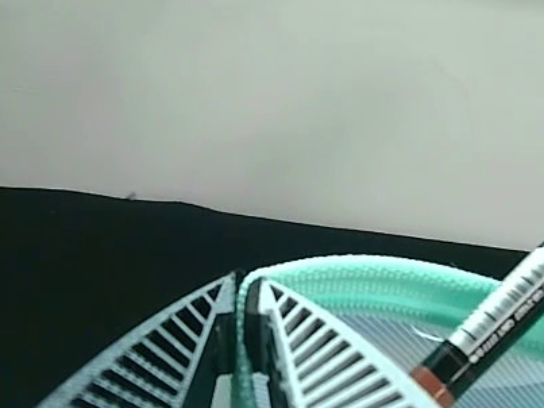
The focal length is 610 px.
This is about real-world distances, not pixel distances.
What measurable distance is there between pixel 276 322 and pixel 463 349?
0.049m

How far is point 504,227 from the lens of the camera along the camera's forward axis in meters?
0.606

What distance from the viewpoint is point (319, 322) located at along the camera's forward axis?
0.373 ft

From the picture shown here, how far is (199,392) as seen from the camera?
0.355 ft

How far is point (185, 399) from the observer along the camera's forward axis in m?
0.100

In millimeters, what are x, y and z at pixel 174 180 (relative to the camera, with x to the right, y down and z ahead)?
(-100, -24, 634)

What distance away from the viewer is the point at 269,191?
626 millimetres

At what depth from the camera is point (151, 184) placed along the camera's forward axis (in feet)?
2.092

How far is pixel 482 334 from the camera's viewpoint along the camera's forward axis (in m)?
0.137

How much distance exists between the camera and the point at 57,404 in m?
0.093

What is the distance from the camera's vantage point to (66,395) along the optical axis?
0.313 ft

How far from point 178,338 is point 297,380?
27mm

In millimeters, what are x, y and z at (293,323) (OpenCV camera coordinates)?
(4, 23, 116)

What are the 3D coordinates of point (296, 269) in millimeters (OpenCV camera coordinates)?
(6, 17, 157)

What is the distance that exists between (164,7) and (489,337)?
508mm
